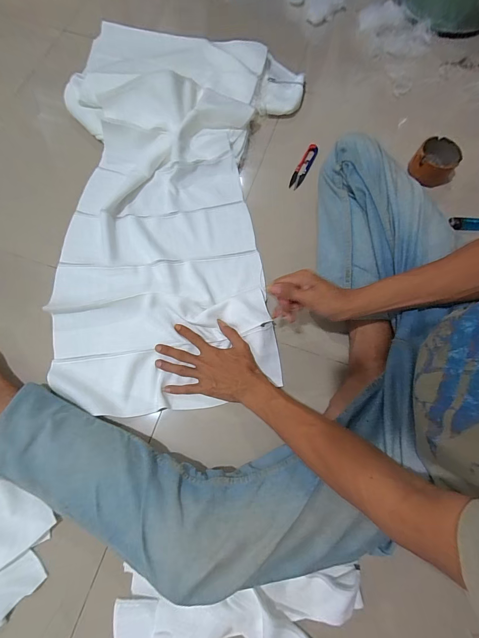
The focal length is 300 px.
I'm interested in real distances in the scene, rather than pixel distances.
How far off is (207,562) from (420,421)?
0.930 feet

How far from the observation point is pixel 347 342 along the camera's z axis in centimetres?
52.8

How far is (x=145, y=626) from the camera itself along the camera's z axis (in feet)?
1.347

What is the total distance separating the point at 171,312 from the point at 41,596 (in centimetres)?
44.7

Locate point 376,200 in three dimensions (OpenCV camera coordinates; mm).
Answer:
(227, -196, 491)

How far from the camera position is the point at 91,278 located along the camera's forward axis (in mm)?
552

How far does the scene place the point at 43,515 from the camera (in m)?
0.444

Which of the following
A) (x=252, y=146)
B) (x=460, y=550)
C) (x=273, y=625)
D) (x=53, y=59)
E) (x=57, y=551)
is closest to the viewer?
(x=460, y=550)

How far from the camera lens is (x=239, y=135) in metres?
0.637

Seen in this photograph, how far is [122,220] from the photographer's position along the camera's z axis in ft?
1.934

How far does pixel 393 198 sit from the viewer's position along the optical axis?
0.489 m

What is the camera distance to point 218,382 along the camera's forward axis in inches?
18.54

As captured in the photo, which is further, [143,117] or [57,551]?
[143,117]

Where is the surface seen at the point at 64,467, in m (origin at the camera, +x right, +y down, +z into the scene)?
(-0.236, 0.201, 0.403)

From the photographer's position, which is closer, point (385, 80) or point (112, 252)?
point (112, 252)

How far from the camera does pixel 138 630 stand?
1.344 feet

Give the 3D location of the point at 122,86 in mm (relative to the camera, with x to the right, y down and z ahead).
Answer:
(-239, -474, 608)

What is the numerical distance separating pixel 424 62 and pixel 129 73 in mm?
757

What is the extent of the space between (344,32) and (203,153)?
1.930 ft

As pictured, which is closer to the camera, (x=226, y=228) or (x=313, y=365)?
(x=313, y=365)

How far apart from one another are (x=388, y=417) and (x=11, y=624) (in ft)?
1.933

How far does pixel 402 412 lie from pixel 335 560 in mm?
197

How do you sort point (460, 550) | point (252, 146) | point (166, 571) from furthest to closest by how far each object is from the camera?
point (252, 146) > point (166, 571) > point (460, 550)
